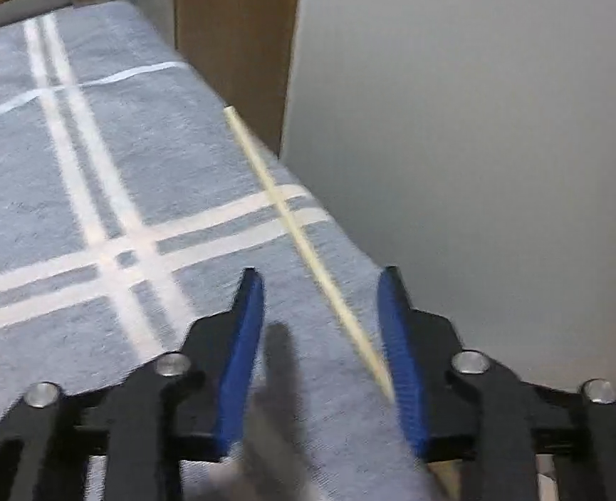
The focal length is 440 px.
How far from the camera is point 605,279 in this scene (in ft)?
0.489

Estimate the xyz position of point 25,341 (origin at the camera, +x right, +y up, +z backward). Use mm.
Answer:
(-92, -34, -121)

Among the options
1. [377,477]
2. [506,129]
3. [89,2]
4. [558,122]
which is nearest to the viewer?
[377,477]

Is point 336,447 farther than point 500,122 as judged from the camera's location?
No

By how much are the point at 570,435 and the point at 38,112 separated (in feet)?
0.804

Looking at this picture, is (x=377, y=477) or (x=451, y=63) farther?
(x=451, y=63)

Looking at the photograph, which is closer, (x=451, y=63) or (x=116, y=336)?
(x=116, y=336)

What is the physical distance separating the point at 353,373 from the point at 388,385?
0.46 inches

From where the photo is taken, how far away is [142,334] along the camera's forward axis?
13.1cm

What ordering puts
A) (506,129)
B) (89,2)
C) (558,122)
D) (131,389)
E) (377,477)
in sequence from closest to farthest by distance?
(131,389) → (377,477) → (558,122) → (506,129) → (89,2)

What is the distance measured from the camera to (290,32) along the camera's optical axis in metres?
0.400

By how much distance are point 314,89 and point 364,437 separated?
0.650ft

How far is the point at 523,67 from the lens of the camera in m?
0.139

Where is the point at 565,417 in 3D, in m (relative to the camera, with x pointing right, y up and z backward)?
(0.048, -0.034, -0.070)

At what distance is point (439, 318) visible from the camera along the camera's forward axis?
9.8cm

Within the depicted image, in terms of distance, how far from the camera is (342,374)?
133 mm

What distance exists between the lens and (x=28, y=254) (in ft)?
0.461

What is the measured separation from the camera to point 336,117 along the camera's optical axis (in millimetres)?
245

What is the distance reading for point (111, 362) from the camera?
0.407ft

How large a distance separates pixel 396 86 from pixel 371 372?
13.4cm

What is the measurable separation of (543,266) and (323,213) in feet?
0.326

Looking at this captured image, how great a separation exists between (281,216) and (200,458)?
10.9 cm

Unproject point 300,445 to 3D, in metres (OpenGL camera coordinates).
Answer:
(-0.002, -0.057, -0.118)
